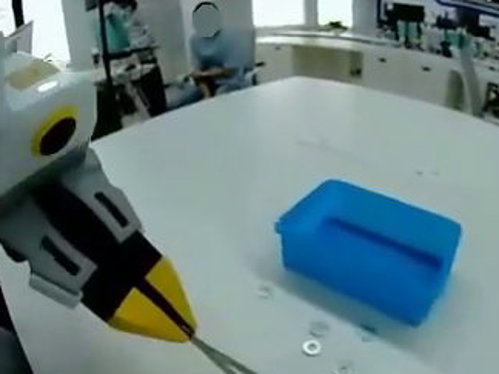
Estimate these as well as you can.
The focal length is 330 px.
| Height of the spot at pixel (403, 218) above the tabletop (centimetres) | 3.5 |
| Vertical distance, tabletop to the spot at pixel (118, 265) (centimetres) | 12.4 |
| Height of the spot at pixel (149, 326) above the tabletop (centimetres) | 10.0 |
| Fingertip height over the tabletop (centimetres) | 11.1 |
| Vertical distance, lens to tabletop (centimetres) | 23.7 |
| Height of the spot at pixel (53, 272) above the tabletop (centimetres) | 13.7 |
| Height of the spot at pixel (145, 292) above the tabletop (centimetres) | 10.9 |
